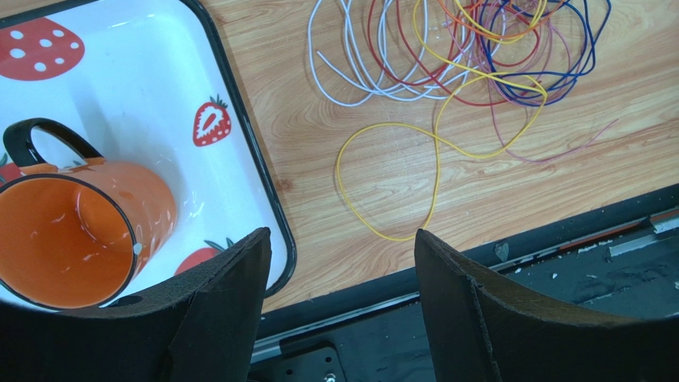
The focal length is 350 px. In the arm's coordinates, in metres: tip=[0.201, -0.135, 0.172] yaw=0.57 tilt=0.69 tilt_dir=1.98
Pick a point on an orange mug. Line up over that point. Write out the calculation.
Orange mug: at (88, 218)
Going straight down, the gripper lands at: (320, 180)
Offset right in the picture ≈ -0.192 m
Offset up in the picture ≈ -0.027 m
Picture right, in the arm's axes = (cos(yaw), sin(yaw)) = (cos(0.57), sin(0.57)) = (0.842, 0.540)
Picture up, in the arm's axes = (-sin(yaw), cos(yaw)) = (-0.540, 0.842)
Move = offset right × picture right + offset up × picture up = -0.192 × (0.842, 0.540) + (-0.027) × (-0.540, 0.842) = (-0.147, -0.126) m
New position = tip + move = (0.201, -0.135) + (-0.147, -0.126) = (0.054, -0.261) m
Length of the move = √((-0.147)² + (-0.126)²) = 0.194 m
Lined up to begin with (within 0.02 m)? 0.194 ≥ 0.02, so no
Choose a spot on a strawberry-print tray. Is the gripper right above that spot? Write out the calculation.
Strawberry-print tray: at (114, 65)
Going straight down, the gripper lands at: (320, 180)
Offset right in the picture ≈ -0.161 m
Offset up in the picture ≈ 0.094 m
Picture right, in the arm's axes = (cos(yaw), sin(yaw)) = (cos(0.57), sin(0.57)) = (0.842, 0.540)
Picture up, in the arm's axes = (-sin(yaw), cos(yaw)) = (-0.540, 0.842)
Move = offset right × picture right + offset up × picture up = -0.161 × (0.842, 0.540) + 0.094 × (-0.540, 0.842) = (-0.186, -0.008) m
New position = tip + move = (0.201, -0.135) + (-0.186, -0.008) = (0.015, -0.143) m
Length of the move = √((-0.186)² + (-0.008)²) = 0.186 m
Lined up (within 0.02 m)? 0.186 ≥ 0.02, so no
